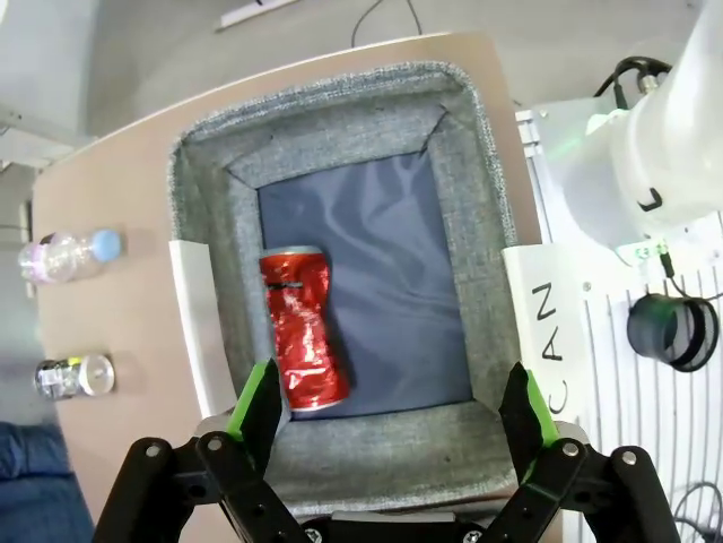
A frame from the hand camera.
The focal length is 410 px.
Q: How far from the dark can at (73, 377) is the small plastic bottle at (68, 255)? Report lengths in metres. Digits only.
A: 0.13
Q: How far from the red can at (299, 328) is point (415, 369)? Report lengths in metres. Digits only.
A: 0.10
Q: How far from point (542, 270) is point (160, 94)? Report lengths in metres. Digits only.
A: 1.66
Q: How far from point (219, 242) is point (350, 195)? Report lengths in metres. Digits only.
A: 0.12
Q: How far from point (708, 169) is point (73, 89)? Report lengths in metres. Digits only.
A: 2.21
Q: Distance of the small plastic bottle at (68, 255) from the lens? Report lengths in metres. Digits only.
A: 0.37
